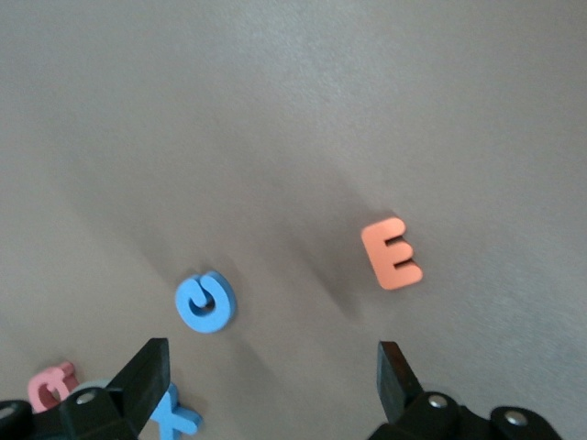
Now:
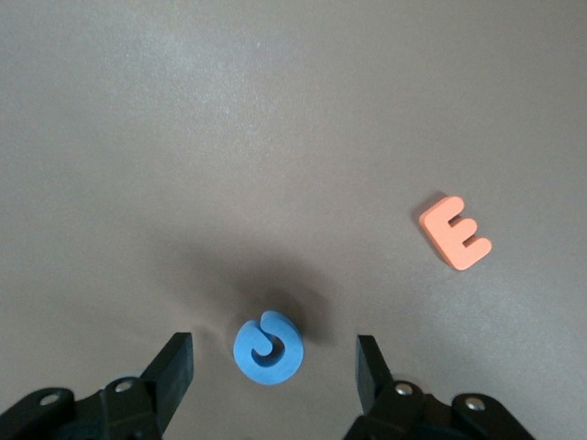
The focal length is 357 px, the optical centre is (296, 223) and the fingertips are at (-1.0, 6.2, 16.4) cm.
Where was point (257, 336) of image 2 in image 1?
[196, 289]
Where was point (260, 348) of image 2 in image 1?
[197, 300]
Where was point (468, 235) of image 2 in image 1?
[401, 258]
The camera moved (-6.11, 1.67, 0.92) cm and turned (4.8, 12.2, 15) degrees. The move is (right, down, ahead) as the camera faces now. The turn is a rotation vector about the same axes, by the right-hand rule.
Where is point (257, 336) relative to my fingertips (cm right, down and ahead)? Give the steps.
Same point in image 1: (196, 289)
Lens distortion: small
Corrected for the turn = (196, 289) rotated by (-4.8, -12.2, -15) degrees = (133, 364)
Disparity in x = 133 - 257 = -124 px
Pixels from centre = 133 - 296 = -163 px
Depth = (focal length · move right - pixels from centre · move ahead) / disparity = (357 · (-6.11) - (-163) · 0.92) / (-124) = (-2181.27 - (-149.96)) / (-124) = -2031.31 / (-124) = 16.4 cm
Right of the camera = (x - centre x) · depth / focal length = (257 - 296) · 16.4 / 357 = -1.8 cm
Down from the camera = (y - centre y) · depth / focal length = (336 - 223) · 16.4 / 357 = 5.2 cm
Offset = (right, down, depth) - fingertips = (-1.8, 5.2, 16.4) - (-1.0, 6.2, 16.4) = (-0.8, -1.0, 0.0) cm
Is that point where the fingertips would close? maybe
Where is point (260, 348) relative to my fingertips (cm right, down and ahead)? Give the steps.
Same point in image 1: (197, 300)
Lens distortion: small
Corrected for the turn = (197, 300) rotated by (-4.8, -12.2, -15) degrees = (137, 376)
Disparity in x = 137 - 260 = -123 px
Pixels from centre = 137 - 296 = -159 px
Depth = (focal length · move right - pixels from centre · move ahead) / disparity = (357 · (-6.11) - (-159) · 0.92) / (-123) = (-2181.27 - (-146.28)) / (-123) = -2034.99 / (-123) = 16.5 cm
Right of the camera = (x - centre x) · depth / focal length = (260 - 296) · 16.5 / 357 = -1.7 cm
Down from the camera = (y - centre y) · depth / focal length = (348 - 223) · 16.5 / 357 = 5.8 cm
Offset = (right, down, depth) - fingertips = (-1.7, 5.8, 16.5) - (-1.0, 6.2, 16.4) = (-0.7, -0.4, 0.1) cm
Is that point where the fingertips would close? yes
